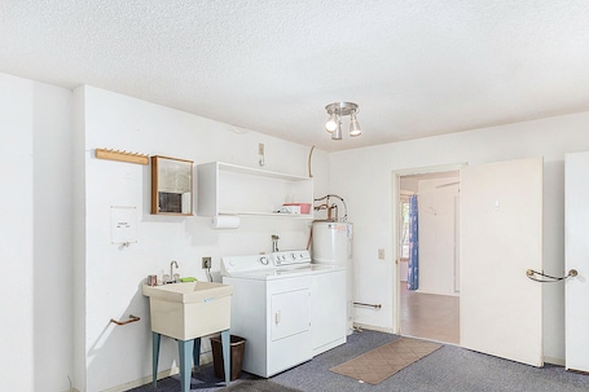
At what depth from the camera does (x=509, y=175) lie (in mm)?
3969

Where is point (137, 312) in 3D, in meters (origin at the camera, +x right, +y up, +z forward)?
(-1.31, -0.98, 3.30)

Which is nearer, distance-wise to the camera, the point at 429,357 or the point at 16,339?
the point at 16,339

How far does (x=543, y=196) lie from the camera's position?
12.8ft

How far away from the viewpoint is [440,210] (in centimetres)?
795

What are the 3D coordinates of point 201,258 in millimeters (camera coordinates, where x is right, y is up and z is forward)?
(-895, -601, 3811)

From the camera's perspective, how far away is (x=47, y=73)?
9.38 feet

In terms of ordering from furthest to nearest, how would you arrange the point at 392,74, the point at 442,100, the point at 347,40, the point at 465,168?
the point at 465,168
the point at 442,100
the point at 392,74
the point at 347,40

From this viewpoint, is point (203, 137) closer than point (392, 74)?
No

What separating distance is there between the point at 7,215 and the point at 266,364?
2281mm

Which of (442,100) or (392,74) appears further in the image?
(442,100)

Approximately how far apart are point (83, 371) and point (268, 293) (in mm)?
1540

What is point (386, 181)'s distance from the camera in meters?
5.08

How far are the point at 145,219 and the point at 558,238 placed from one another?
12.6 feet

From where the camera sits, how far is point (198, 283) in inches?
141

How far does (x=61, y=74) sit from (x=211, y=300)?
1976 mm

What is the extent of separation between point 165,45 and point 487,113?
294 cm

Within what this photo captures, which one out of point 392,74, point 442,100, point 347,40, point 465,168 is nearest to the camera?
point 347,40

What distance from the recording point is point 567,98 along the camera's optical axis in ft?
11.2

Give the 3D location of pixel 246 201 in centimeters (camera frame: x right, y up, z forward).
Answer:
(-52, -6, 438)

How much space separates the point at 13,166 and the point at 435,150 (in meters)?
4.12

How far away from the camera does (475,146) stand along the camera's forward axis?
14.6ft

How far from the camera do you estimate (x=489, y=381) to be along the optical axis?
332cm
